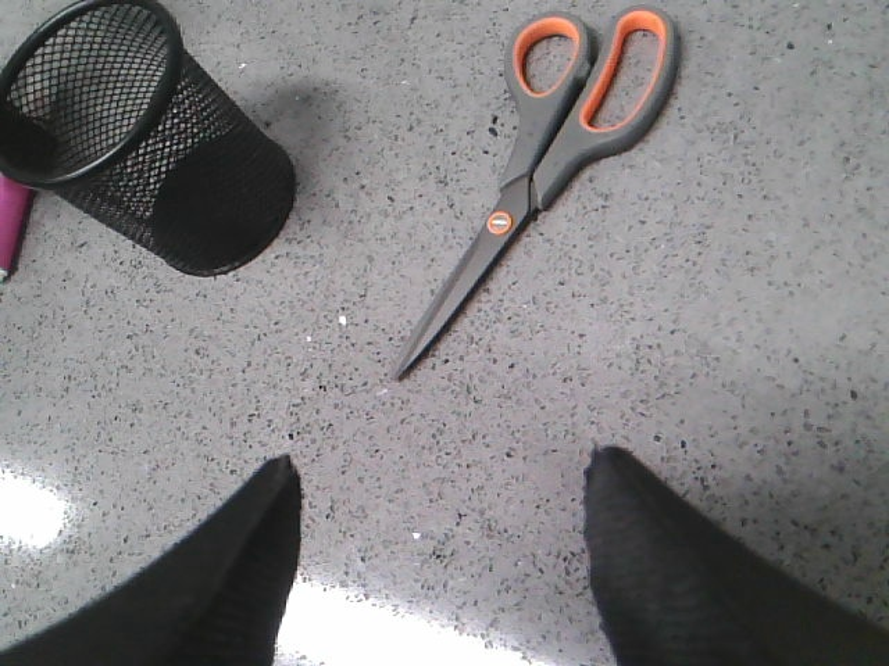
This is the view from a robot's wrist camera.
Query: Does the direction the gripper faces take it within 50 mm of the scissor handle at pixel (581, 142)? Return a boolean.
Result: False
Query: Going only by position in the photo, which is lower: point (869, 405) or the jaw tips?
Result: The jaw tips
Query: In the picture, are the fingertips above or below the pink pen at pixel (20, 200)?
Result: Below
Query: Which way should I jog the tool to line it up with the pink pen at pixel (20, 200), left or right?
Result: Left
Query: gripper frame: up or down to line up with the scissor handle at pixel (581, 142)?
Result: Up
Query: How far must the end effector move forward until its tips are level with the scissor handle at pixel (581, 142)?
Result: 19.7 cm
